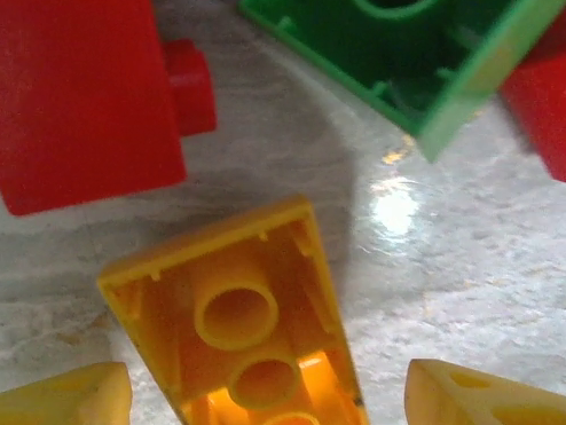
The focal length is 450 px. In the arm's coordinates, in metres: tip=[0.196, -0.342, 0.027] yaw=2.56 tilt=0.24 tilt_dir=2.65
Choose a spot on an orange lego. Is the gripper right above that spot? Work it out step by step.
Orange lego: at (243, 337)
Where the gripper would land: (266, 386)
Gap right in the image ≈ -0.006 m
Gap up in the image ≈ 0.022 m
Image right, in the arm's axes = (cos(yaw), sin(yaw)) = (cos(2.56), sin(2.56)) = (-0.836, 0.549)
Image up, in the arm's axes = (-sin(yaw), cos(yaw)) = (-0.549, -0.836)
Move = gap right * image right + gap up * image up = -0.006 * (-0.836, 0.549) + 0.022 * (-0.549, -0.836) = (-0.007, -0.022) m
Goal = tip + move = (0.196, -0.342) + (-0.007, -0.022) = (0.189, -0.364) m
Distance to move = sqrt((-0.007)^2 + (-0.022)^2) = 0.023 m
Lined up (within 0.02 m)? 0.023 >= 0.02, so no
